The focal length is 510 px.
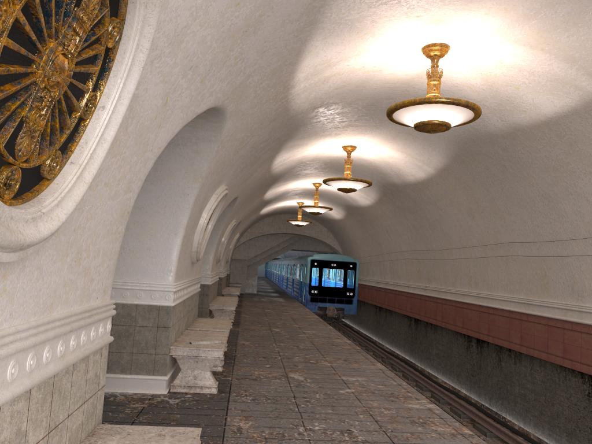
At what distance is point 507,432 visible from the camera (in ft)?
25.7

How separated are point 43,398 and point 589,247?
704 centimetres

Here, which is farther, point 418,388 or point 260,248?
point 260,248

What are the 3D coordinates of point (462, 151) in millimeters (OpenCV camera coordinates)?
(2785, -1173, 8560)

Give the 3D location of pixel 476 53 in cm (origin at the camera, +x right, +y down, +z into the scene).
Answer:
(200, -187, 568)

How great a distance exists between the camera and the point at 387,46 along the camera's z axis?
5.55 meters

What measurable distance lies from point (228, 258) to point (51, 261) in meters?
17.1

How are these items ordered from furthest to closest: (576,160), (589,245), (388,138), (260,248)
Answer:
1. (260,248)
2. (388,138)
3. (589,245)
4. (576,160)

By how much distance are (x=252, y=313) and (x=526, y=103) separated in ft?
36.2

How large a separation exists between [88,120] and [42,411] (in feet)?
4.03

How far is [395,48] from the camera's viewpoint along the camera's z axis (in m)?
5.62

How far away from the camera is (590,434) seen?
23.2ft

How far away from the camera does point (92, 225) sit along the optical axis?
253 centimetres

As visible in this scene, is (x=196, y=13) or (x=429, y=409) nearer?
(x=196, y=13)

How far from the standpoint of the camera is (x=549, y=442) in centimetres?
798

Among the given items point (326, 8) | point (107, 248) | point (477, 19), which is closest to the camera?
point (107, 248)

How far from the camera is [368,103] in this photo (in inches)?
300

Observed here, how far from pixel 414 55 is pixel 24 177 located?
193 inches

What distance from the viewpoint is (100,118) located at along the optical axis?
6.76 feet

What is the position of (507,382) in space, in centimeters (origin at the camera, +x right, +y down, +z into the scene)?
(386, 293, 936)

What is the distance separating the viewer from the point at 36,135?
1.64 meters

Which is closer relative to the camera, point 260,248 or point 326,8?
point 326,8

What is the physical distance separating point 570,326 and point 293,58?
5.76 m
